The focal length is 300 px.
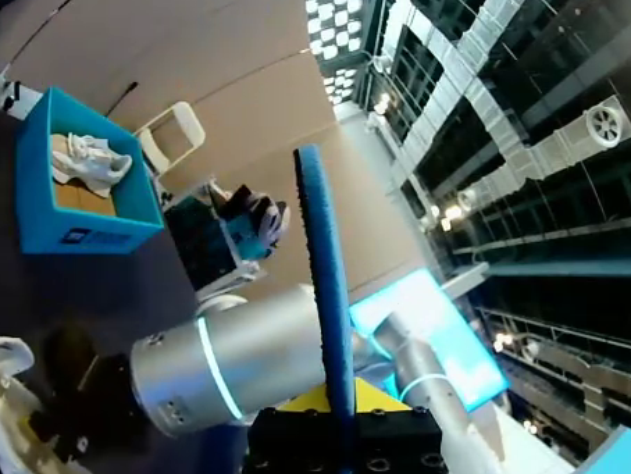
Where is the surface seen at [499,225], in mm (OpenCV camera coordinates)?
(3479, -288, 4830)

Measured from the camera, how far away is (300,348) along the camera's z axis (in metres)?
0.220

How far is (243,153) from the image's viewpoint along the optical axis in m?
2.611

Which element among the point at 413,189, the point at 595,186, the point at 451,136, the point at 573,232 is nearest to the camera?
the point at 595,186

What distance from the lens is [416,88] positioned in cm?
479.1

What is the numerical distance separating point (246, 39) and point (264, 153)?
3.712 feet

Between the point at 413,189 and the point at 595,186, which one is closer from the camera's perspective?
the point at 595,186

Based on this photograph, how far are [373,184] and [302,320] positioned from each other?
238.8 centimetres

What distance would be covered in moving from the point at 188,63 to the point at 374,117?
5798 millimetres

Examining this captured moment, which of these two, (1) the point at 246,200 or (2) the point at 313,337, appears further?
(1) the point at 246,200

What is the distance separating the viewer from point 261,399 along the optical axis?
0.690 feet

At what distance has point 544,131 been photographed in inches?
109.43

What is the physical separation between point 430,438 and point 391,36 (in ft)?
18.416

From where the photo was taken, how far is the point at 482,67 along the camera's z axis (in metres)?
2.841

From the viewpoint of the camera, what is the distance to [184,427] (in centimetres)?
19.2

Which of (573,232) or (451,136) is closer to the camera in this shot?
(573,232)

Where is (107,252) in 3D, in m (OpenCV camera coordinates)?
(-0.511, 0.022, 0.590)

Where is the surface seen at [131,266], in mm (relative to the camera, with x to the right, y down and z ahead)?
(-498, 64, 678)

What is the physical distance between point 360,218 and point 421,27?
3.164m

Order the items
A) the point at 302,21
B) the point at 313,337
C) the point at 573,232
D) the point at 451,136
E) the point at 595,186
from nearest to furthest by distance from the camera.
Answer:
the point at 313,337
the point at 302,21
the point at 595,186
the point at 573,232
the point at 451,136

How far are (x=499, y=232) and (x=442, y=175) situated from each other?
1.708m

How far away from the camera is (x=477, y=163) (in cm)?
437.1

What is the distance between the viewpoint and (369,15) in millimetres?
4069
